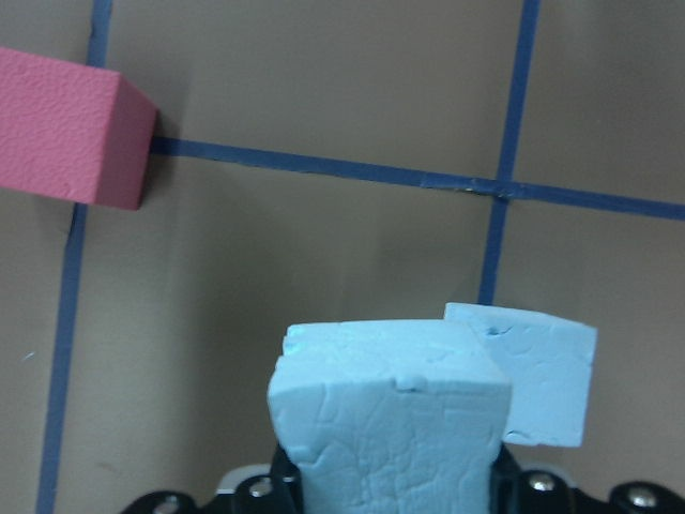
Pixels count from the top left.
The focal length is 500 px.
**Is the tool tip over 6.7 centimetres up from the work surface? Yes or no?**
yes

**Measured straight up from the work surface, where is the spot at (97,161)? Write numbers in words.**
six centimetres

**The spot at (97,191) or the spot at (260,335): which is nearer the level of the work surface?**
the spot at (260,335)

